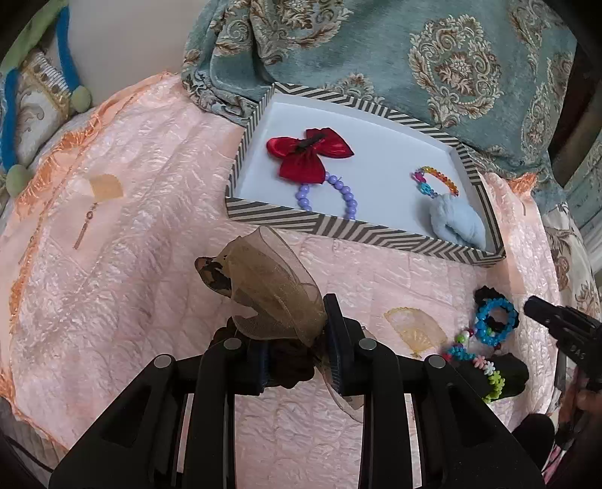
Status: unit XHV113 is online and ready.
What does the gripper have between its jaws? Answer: It is holding a dark hair accessory with a sheer brownish-gold bow.
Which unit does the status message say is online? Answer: XHV113
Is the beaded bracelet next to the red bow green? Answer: No, it's purple.
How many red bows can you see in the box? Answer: There is one red bow in the box.
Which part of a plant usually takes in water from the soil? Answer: The roots
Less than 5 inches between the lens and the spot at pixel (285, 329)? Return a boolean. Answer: True
